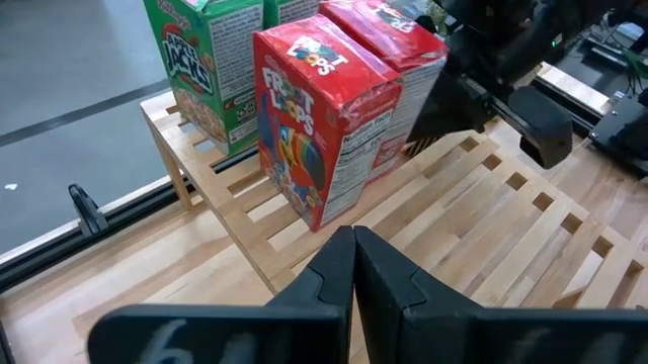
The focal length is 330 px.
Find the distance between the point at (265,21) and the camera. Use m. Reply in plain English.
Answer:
The distance between the lens and the point at (265,21) is 0.202 meters.
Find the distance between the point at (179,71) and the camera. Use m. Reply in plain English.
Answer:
The distance between the lens and the point at (179,71) is 0.236 meters.
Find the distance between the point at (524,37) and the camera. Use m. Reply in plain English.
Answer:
The distance between the lens and the point at (524,37) is 0.215 meters.
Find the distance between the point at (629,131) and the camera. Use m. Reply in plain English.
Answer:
The distance between the lens and the point at (629,131) is 0.567 meters.
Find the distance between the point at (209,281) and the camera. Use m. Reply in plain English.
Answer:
The distance between the lens and the point at (209,281) is 0.373 meters.
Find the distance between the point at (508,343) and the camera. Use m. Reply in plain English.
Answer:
The distance between the lens and the point at (508,343) is 0.036 meters.
